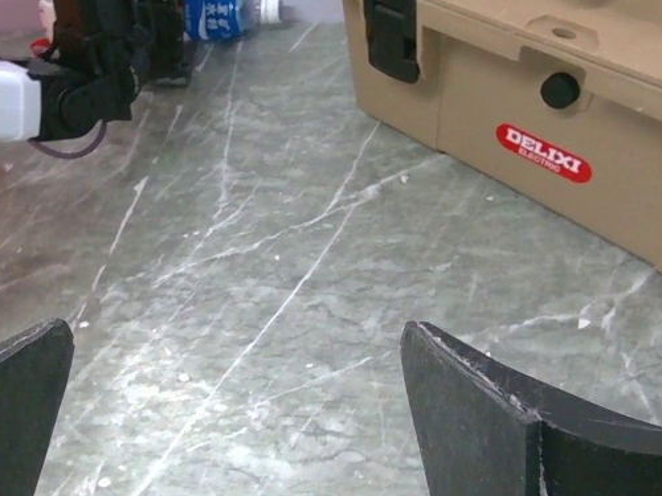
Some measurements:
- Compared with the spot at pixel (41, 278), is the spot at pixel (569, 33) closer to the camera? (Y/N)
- Y
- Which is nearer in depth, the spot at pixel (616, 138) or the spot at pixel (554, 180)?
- the spot at pixel (616, 138)
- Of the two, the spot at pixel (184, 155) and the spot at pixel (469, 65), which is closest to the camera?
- the spot at pixel (469, 65)
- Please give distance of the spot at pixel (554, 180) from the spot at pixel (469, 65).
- 11.1 cm
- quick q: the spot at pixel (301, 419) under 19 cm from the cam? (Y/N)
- N
